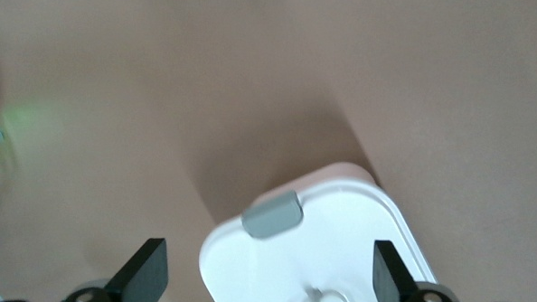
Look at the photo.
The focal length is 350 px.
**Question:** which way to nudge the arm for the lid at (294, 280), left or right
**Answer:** right

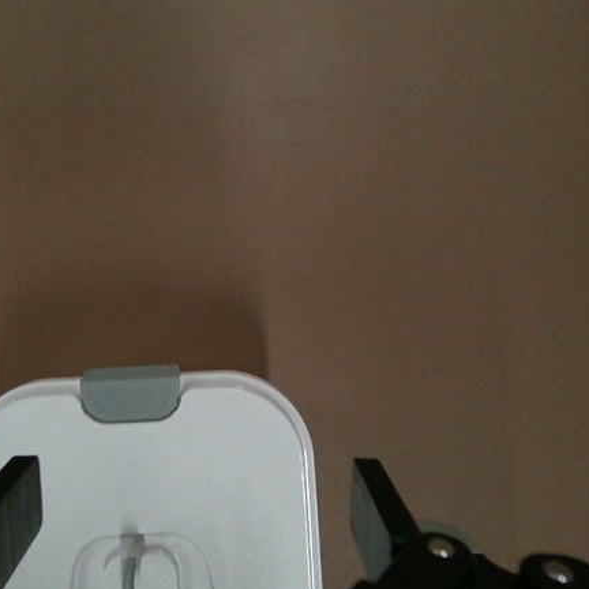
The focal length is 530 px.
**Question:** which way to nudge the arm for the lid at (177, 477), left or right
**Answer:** left

